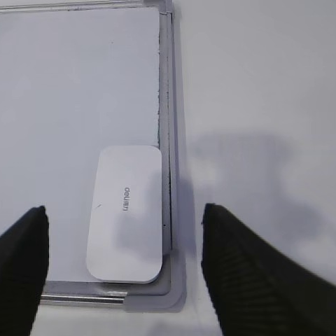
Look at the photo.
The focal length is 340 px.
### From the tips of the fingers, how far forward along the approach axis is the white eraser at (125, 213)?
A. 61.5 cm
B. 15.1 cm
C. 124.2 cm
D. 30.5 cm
B. 15.1 cm

